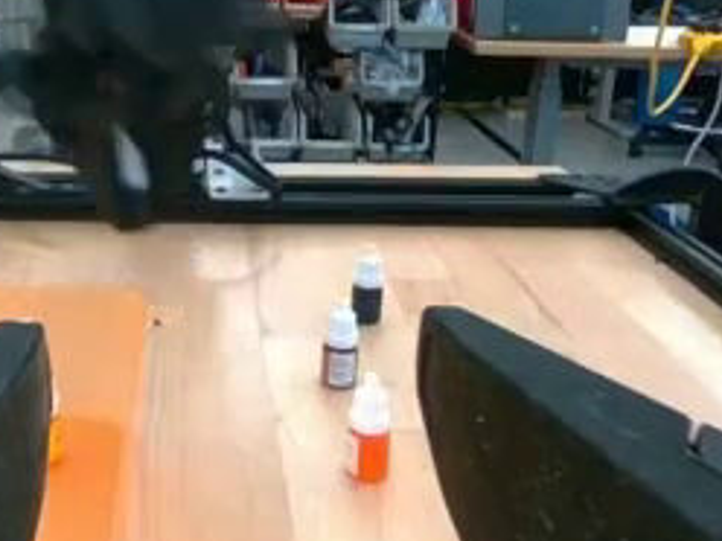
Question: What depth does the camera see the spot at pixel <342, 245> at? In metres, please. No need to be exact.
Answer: 0.73m

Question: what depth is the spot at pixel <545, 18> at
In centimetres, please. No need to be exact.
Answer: 233cm

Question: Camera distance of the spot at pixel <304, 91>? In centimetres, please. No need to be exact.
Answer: 238cm

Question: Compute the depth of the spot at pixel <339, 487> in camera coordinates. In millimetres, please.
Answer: 439mm

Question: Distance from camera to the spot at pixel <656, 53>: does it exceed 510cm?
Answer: nope

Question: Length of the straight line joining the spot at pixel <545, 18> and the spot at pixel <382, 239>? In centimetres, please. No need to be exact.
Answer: 173cm

